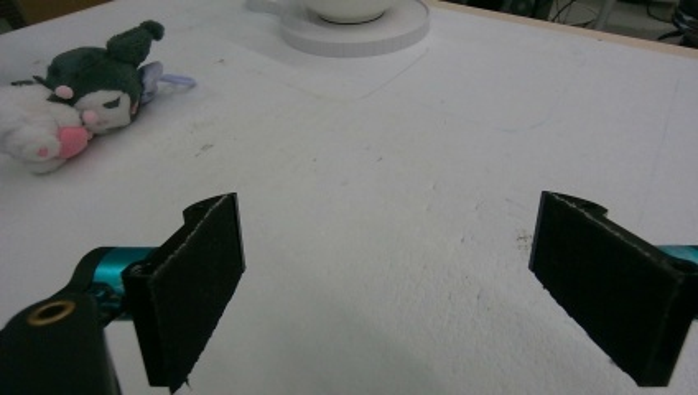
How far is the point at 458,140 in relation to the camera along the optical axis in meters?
0.244

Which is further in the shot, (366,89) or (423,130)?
(366,89)

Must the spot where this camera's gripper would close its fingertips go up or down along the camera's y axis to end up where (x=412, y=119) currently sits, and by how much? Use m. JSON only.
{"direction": "up", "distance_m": 0.064}

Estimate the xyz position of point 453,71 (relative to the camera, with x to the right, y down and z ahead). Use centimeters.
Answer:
(9.2, -11.0, 31.3)

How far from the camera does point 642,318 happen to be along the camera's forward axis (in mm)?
67

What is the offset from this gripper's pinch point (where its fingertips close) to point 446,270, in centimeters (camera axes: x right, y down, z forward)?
(3.9, 2.9, 6.2)

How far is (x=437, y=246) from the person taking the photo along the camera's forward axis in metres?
0.185

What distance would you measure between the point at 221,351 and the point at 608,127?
10.86 inches

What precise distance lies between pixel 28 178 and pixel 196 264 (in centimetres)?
25.6

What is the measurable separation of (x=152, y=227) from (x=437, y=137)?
0.189 metres

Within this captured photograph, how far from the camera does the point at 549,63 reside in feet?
1.027

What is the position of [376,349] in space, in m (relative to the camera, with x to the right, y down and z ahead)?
(0.012, 0.064, 0.151)

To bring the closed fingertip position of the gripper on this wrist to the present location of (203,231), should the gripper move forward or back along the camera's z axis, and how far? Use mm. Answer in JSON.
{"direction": "back", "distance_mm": 34}

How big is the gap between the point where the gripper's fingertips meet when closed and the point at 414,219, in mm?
90

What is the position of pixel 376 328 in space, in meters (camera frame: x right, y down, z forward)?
(0.012, 0.058, 0.157)

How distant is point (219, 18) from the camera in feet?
1.469

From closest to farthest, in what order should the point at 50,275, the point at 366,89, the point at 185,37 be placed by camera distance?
1. the point at 50,275
2. the point at 366,89
3. the point at 185,37

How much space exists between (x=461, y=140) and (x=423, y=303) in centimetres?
12.6

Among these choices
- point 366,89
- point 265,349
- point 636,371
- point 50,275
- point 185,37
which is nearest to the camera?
point 636,371

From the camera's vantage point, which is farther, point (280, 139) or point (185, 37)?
point (185, 37)

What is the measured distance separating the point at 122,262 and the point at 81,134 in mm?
227

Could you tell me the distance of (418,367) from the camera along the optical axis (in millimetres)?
144

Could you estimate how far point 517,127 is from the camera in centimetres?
25.0

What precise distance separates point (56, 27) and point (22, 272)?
43.0 cm

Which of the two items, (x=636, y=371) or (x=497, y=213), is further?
(x=497, y=213)

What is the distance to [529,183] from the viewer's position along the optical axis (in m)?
0.211

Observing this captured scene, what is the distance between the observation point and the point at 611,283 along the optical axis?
74 mm
